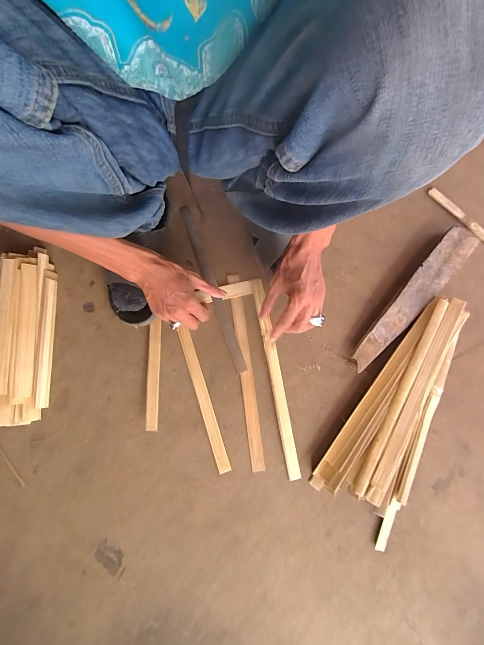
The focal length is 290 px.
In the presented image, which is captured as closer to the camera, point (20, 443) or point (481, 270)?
point (20, 443)

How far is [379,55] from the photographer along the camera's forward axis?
0.404 feet

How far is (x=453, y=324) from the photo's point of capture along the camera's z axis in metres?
0.48

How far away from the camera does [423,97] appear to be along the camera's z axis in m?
0.13

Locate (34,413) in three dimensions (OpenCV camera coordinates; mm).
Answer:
(-348, 153, 479)

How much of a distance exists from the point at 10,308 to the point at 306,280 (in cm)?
48.6

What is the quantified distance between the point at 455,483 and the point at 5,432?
74.8 centimetres

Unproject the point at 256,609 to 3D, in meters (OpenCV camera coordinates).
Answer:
(0.021, 0.433, 0.432)

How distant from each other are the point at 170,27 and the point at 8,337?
0.49 m

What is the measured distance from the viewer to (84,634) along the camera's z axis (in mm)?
432

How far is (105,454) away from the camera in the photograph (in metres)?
0.48

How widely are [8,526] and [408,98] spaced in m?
0.70

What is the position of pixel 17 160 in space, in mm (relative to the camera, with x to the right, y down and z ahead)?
(-134, -97, 171)

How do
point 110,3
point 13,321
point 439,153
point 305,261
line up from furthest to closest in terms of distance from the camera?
1. point 13,321
2. point 305,261
3. point 110,3
4. point 439,153

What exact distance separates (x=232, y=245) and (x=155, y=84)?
1.024 ft

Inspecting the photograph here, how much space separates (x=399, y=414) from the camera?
0.46m

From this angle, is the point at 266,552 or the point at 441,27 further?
the point at 266,552

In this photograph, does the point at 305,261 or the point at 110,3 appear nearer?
the point at 110,3

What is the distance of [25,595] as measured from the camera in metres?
0.44

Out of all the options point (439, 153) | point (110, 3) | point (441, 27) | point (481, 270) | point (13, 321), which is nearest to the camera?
point (441, 27)

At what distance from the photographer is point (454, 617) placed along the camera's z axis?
1.391 ft

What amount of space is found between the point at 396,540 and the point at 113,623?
0.45 metres

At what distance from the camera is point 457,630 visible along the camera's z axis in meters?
0.42
